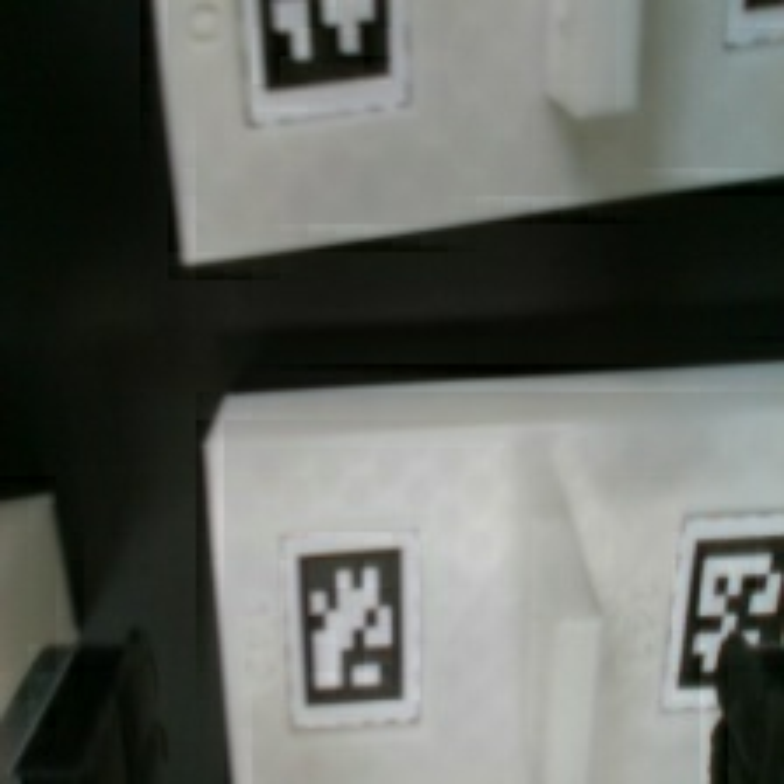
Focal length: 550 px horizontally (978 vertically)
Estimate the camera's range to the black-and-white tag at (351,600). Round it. That's 10 cm.
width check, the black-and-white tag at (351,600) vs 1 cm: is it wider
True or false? true
